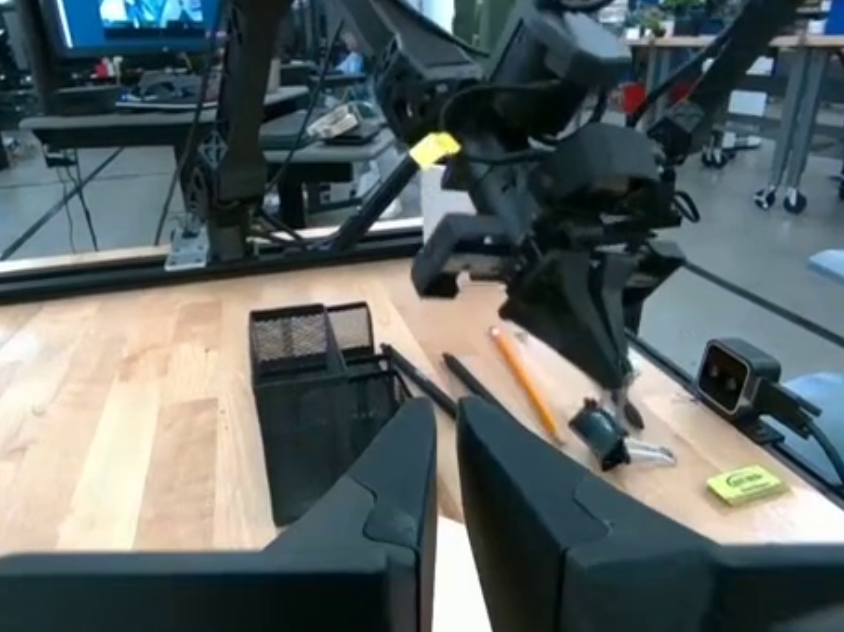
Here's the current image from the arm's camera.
Should the TCP slide left or right to align with the pencil at (510, 354)? Tell me briefly.
=> For alignment with the pencil at (510, 354), the direction of travel is right.
Would the hand remain short of the pencil at (510, 354) following a 0.2m forward move along its axis? (Y/N)
=> Y
